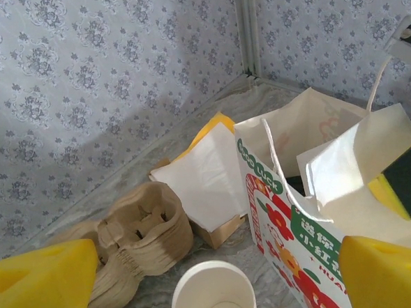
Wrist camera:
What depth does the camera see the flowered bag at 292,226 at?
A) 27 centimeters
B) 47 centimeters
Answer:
A)
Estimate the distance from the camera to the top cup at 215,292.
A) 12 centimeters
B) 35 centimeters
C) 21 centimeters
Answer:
B)
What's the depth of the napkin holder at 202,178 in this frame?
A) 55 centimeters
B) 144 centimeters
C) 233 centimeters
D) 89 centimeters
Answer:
A)
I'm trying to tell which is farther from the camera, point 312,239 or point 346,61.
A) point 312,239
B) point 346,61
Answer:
B)
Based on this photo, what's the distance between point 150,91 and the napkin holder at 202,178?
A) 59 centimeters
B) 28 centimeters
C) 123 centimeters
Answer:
B)
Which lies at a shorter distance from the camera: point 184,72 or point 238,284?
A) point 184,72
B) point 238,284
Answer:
B)
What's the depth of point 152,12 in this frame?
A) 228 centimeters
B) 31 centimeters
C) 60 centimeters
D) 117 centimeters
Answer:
C)
